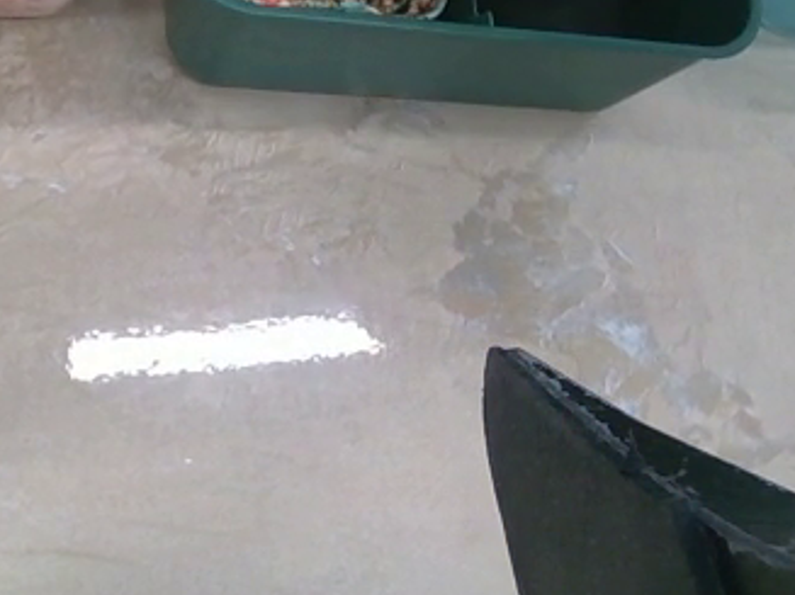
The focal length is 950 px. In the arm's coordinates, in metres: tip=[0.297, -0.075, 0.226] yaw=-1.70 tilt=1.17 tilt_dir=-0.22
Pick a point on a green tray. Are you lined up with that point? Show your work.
Green tray: at (502, 44)
Going straight down, the gripper lands at: (109, 454)
Error right in the image ~ 0.125 m
Error up in the image ~ 0.139 m
Image right, in the arm's axes = (cos(yaw), sin(yaw)) = (cos(-1.70), sin(-1.70)) = (-0.129, -0.992)
Image up, in the arm's axes = (-sin(yaw), cos(yaw)) = (0.992, -0.129)
Move = error right * image right + error up * image up = 0.125 * (-0.129, -0.992) + 0.139 * (0.992, -0.129) = (0.122, -0.142) m
New position = tip + move = (0.297, -0.075) + (0.122, -0.142) = (0.419, -0.217) m
Distance to move = sqrt(0.122**2 + (-0.142)**2) = 0.187 m
Lined up (within 0.02 m)? 0.187 >= 0.02, so no
